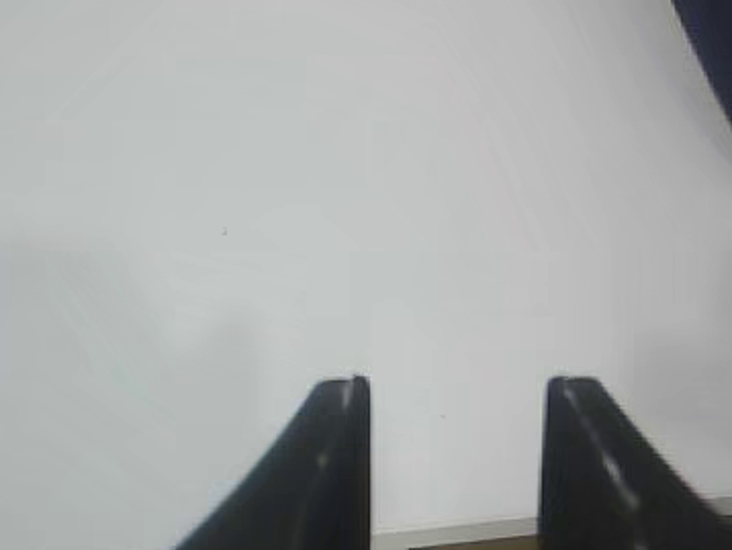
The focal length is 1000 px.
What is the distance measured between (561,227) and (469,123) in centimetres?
6.6

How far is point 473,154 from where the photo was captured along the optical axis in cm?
41.3

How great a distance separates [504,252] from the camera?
1.265 feet

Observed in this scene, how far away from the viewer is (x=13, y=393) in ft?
1.25

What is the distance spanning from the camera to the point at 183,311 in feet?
1.28

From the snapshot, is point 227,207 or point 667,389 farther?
point 227,207

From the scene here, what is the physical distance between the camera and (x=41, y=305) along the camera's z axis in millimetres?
401

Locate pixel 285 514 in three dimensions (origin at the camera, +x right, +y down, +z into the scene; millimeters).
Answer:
(-7, 20, 88)

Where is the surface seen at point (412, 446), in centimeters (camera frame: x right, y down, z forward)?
(1.6, 5.8, 34.9)

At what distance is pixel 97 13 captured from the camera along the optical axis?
1.605 feet

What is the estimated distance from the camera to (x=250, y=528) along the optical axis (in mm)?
87

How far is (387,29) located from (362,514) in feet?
1.22

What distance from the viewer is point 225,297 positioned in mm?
391

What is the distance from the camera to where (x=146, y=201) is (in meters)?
0.42

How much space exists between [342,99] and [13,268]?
0.494ft

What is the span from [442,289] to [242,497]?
0.29 m

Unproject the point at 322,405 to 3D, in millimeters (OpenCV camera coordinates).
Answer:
(-5, 14, 109)

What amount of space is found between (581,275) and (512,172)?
0.06 m

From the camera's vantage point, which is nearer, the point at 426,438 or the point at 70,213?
the point at 426,438

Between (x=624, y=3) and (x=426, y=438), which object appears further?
(x=624, y=3)

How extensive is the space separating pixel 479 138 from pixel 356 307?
0.09m
